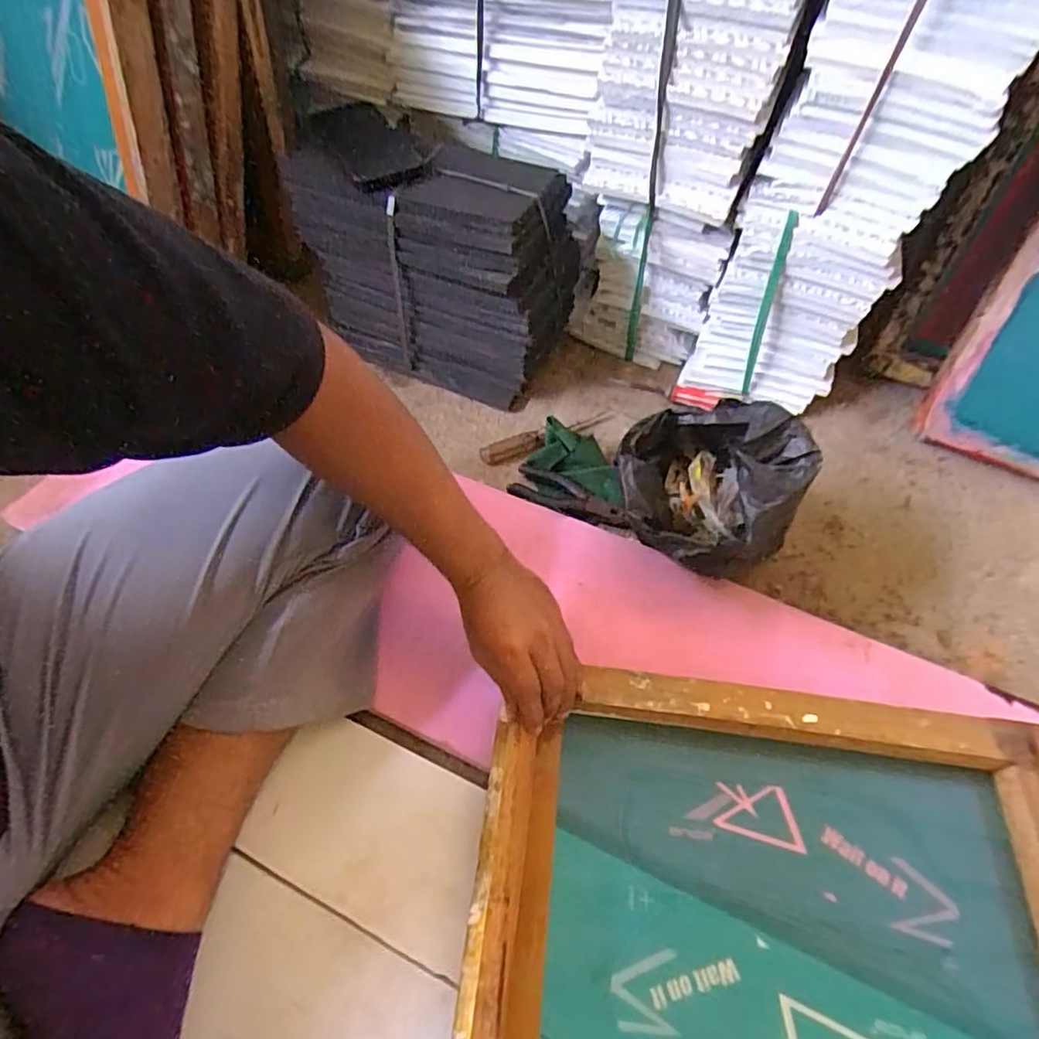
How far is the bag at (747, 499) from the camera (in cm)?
61.8
